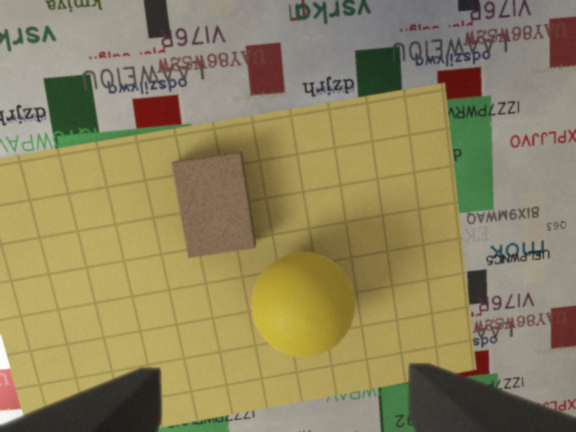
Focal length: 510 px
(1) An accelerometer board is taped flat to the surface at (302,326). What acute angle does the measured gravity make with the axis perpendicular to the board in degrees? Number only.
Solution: 9
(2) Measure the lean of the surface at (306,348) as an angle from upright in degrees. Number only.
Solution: 55
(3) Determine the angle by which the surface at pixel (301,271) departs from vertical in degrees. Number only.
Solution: 36
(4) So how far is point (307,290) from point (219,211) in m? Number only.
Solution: 0.078
